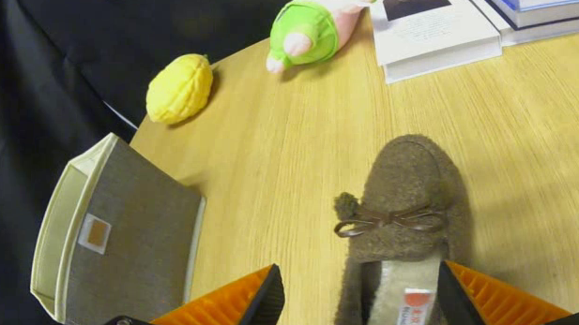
Let me know the depth of pixel x=552, y=258.
=> Approx. 15.8 centimeters
Let me know the depth of pixel x=495, y=263.
=> Approx. 18.7 centimeters
Let me know the depth of pixel x=441, y=101.
=> Approx. 30.7 centimeters
Let me know the depth of pixel x=123, y=81.
=> Approx. 101.0 centimeters
Let me know the depth of pixel x=226, y=246.
=> Approx. 36.8 centimeters
Let me know the depth of pixel x=276, y=3.
=> Approx. 67.6 centimeters
Find the distance between pixel x=559, y=265 and the camera.
=> Approx. 15.1 centimeters
Pixel x=495, y=263 is how far from pixel x=552, y=258?
=> Approx. 4.8 centimeters
